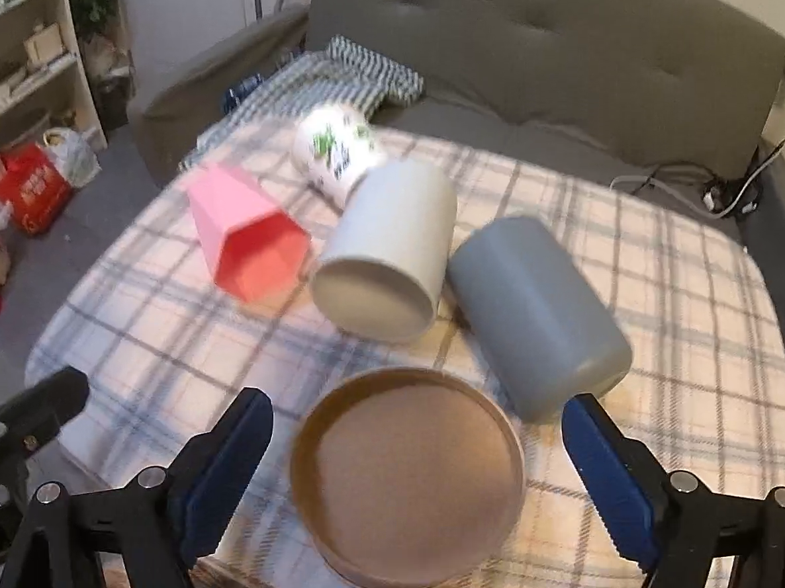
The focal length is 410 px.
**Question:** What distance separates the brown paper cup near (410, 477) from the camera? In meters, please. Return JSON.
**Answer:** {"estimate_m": 0.116}

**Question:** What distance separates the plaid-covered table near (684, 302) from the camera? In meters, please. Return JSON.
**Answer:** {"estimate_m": 0.282}

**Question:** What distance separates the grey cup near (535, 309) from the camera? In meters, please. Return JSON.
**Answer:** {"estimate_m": 0.192}

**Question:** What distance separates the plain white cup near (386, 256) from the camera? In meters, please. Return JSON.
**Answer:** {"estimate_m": 0.195}

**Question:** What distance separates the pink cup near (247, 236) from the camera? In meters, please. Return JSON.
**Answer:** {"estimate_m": 0.232}

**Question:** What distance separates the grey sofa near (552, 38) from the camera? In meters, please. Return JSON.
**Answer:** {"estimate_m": 0.728}

